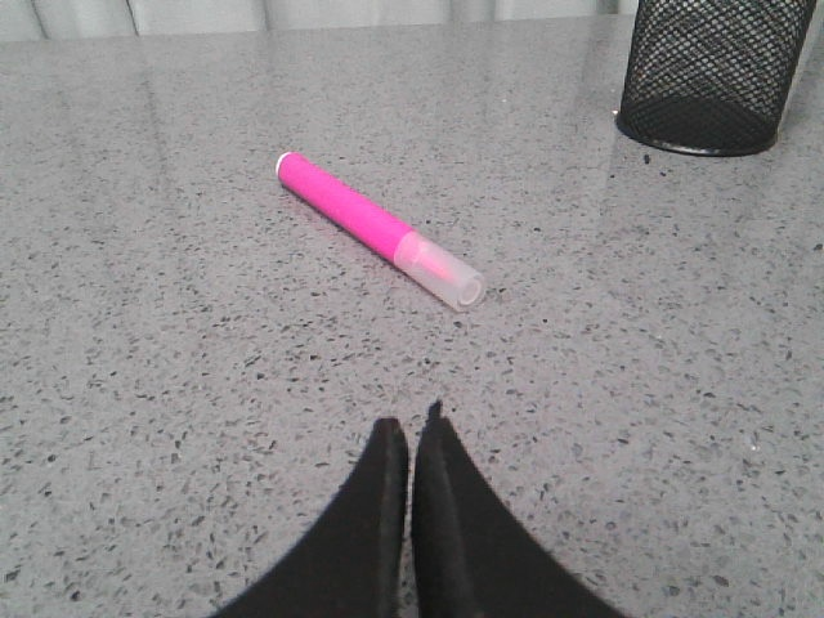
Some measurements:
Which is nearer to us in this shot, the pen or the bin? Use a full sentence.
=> Comparing the pen and the bin, the smaller distance from the camera belongs to the pen.
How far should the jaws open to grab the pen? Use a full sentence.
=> To fit around the pen, the fingers should spread 1.6 centimetres.
